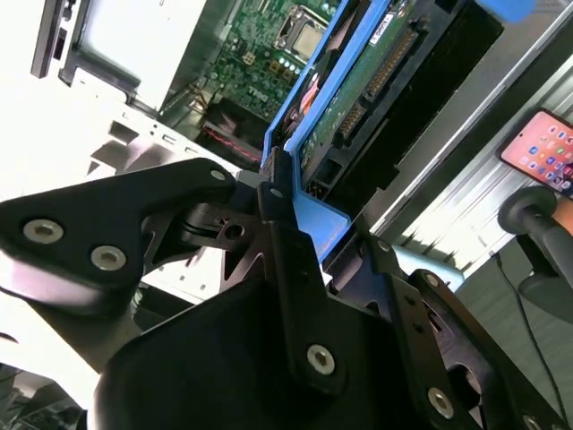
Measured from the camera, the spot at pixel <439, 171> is 0.320m away.
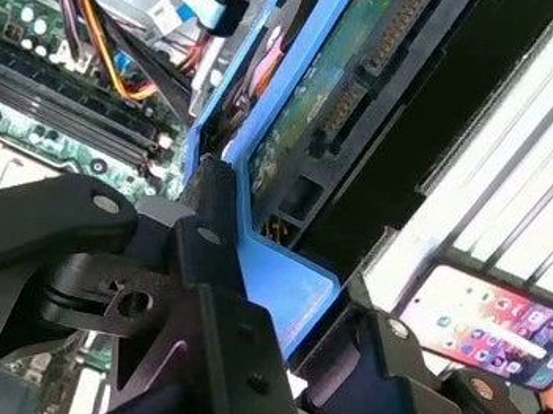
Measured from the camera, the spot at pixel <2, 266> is 0.082m away.
